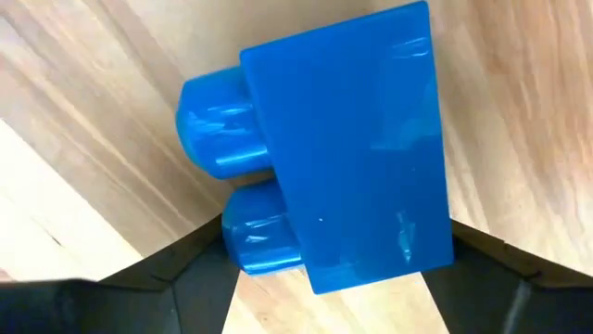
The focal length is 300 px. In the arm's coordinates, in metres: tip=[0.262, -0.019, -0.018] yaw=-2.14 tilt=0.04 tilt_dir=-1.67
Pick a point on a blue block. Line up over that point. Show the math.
Blue block: at (338, 124)
Going straight down, the gripper lands at: (331, 218)
Offset right in the picture: about -0.005 m (measured in the arm's xy plane; from this camera angle, the point appears right of the landing spot)
Offset up in the picture: about 0.041 m
Picture right, in the arm's axes = (cos(yaw), sin(yaw)) = (cos(-2.14), sin(-2.14)) = (-0.539, -0.842)
Picture up, in the arm's axes = (-sin(yaw), cos(yaw)) = (0.842, -0.539)
Move = offset right * picture right + offset up * picture up = -0.005 * (-0.539, -0.842) + 0.041 * (0.842, -0.539) = (0.037, -0.018) m
New position = tip + move = (0.262, -0.019) + (0.037, -0.018) = (0.299, -0.037) m
Distance to move = sqrt(0.037^2 + (-0.018)^2) = 0.041 m
Lined up before moving (within 0.02 m)? 0.041 >= 0.02, so no
